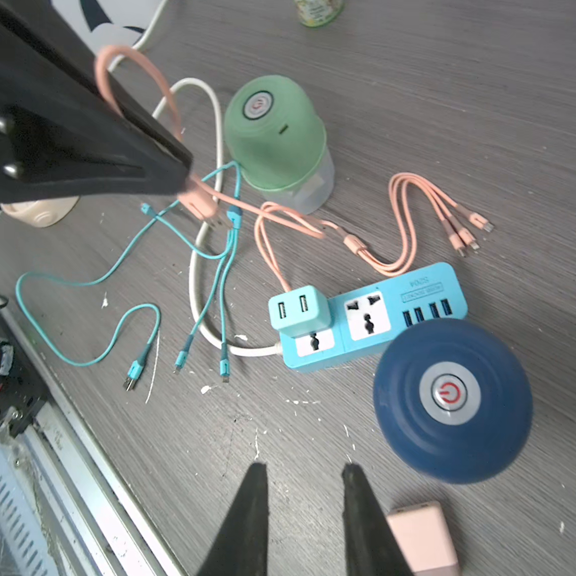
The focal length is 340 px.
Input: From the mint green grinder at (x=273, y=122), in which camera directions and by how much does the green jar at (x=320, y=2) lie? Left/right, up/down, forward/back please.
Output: 0.039 metres to the right, 0.214 metres up, 0.156 metres forward
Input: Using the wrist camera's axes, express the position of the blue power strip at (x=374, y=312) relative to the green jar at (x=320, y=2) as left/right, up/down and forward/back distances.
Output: 0.045 metres to the right, 0.359 metres down, 0.148 metres back
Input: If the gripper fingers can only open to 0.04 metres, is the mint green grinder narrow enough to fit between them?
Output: no
